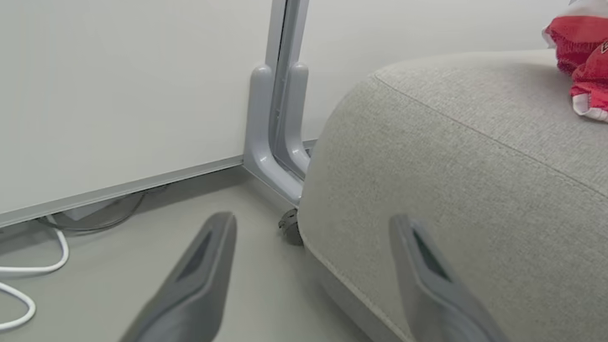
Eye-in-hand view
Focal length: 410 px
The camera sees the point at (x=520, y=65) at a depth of 43.1 cm.
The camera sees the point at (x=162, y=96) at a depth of 59.3 cm.
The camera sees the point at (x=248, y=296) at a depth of 57.6 cm.
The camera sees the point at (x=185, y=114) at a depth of 63.2 cm.
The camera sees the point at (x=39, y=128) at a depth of 51.1 cm.
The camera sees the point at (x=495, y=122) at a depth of 33.6 cm.
